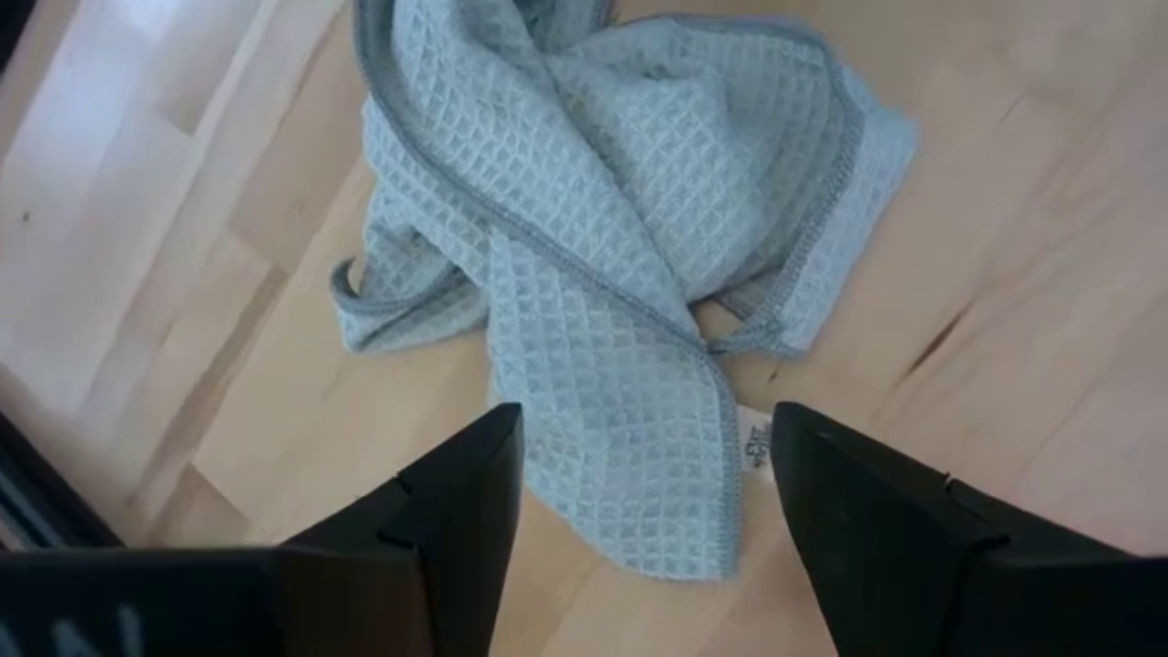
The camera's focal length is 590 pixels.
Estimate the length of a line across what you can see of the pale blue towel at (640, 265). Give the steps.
Physical size ≈ 19.4 cm
Opposite edges: (366, 149), (811, 338)
Size in pixels = √((811 − 366)² + (338 − 149)²) = 483 px
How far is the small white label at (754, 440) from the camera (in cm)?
22.5
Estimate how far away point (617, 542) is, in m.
0.22
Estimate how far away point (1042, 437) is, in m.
0.20
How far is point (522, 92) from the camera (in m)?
0.20
